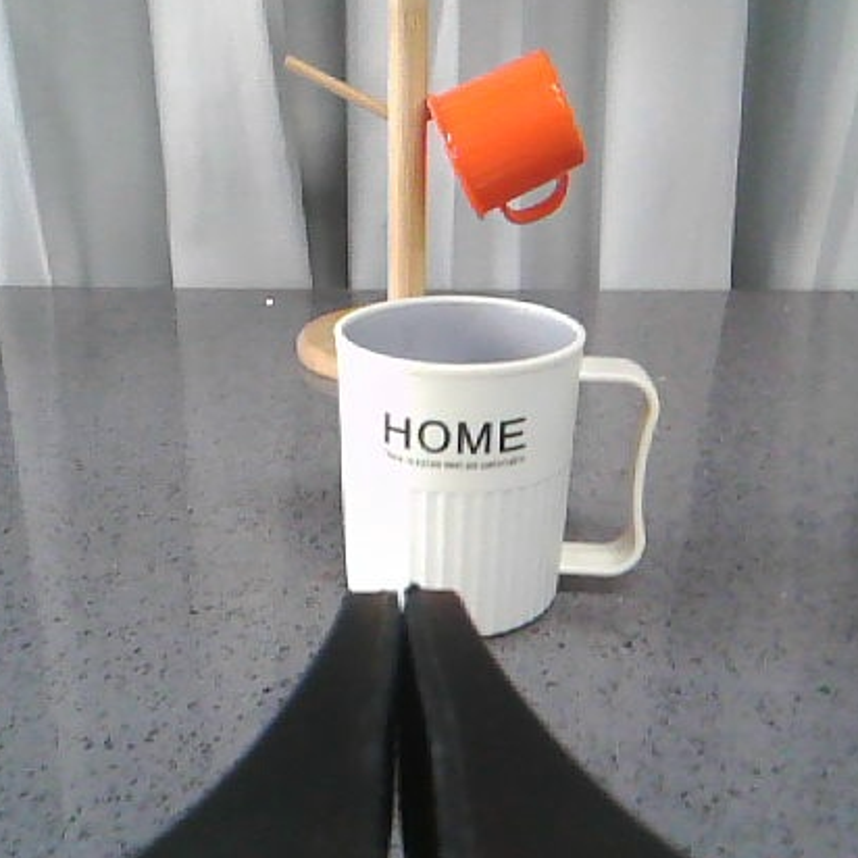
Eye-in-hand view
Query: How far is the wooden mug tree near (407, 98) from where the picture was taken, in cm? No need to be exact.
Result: around 55cm
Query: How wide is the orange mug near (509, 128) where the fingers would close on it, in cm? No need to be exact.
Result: around 7cm
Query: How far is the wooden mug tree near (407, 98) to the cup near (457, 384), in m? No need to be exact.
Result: around 0.30m
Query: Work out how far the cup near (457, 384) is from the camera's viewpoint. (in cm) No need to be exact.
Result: around 30cm
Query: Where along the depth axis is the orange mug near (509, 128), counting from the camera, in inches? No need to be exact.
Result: around 21in
